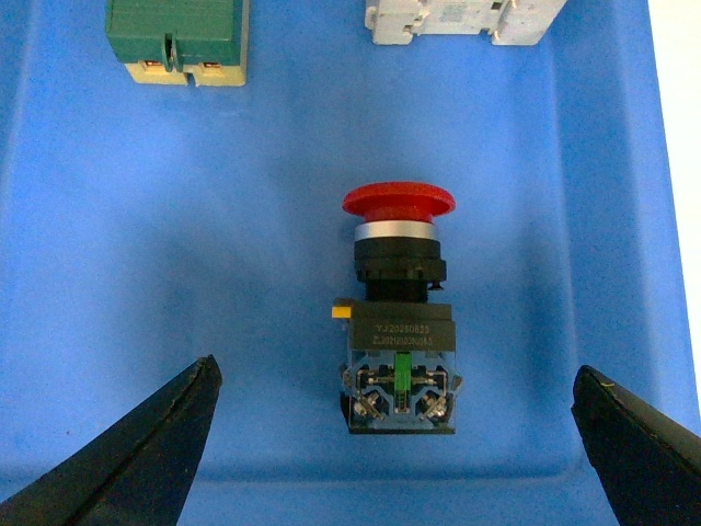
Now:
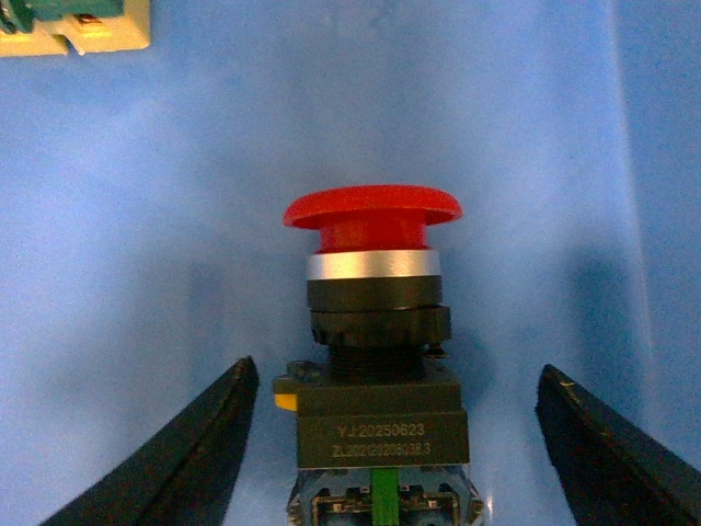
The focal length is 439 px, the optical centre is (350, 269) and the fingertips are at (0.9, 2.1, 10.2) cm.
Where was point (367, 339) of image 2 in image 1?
[396, 274]
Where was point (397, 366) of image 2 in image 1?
[413, 293]
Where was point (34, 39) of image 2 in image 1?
[169, 74]
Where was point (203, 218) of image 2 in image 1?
[272, 203]
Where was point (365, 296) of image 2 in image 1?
[394, 247]
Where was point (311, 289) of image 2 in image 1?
[358, 246]
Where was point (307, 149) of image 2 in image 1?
[346, 161]
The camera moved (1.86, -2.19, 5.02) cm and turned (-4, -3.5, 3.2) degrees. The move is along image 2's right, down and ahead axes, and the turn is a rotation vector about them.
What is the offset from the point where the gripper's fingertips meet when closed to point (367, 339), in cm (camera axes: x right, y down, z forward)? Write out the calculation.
Match in image 1: (396, 274)
Lens distortion: small
Without the rotation = (396, 274) rotated by (4, 3.5, -3.2) degrees = (423, 240)
Shift in y = 240 - 339 = -99 px
Pixels from centre = 240 - 269 = -29 px
Depth = (focal length × move down - pixels from centre × move ahead) / shift = (439 × (-2.19) - (-29) × 5.02) / (-99) = (-961.41 - (-145.58)) / (-99) = -815.83 / (-99) = 8.2 cm
Right of the camera = (x - centre x) × depth / focal length = (367 - 350) × 8.2 / 439 = 0.3 cm
Down from the camera = (y - centre y) × depth / focal length = (339 - 269) × 8.2 / 439 = 1.3 cm
From the fingertips = (right, down, depth) - fingertips = (0.3, 1.3, 8.2) - (0.9, 2.1, 10.2) = (-0.6, -0.8, -2.0) cm
Would closing now pinch that exact spot? maybe
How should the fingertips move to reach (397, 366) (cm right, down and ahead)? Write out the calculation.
Match in image 1: (413, 293)
Lens distortion: small
Without the rotation = (413, 293) rotated by (4, 3.5, -3.2) degrees = (441, 258)
Shift in y = 258 - 366 = -108 px
Pixels from centre = 258 - 269 = -11 px
Depth = (focal length × move down - pixels from centre × move ahead) / shift = (439 × (-2.19) - (-11) × 5.02) / (-108) = (-961.41 - (-55.22)) / (-108) = -906.19 / (-108) = 8.4 cm
Right of the camera = (x - centre x) × depth / focal length = (397 - 350) × 8.4 / 439 = 0.9 cm
Down from the camera = (y - centre y) × depth / focal length = (366 - 269) × 8.4 / 439 = 1.9 cm
From the fingertips = (right, down, depth) - fingertips = (0.9, 1.9, 8.4) - (0.9, 2.1, 10.2) = (0.0, -0.2, -1.8) cm
Would closing now pinch that exact spot? maybe
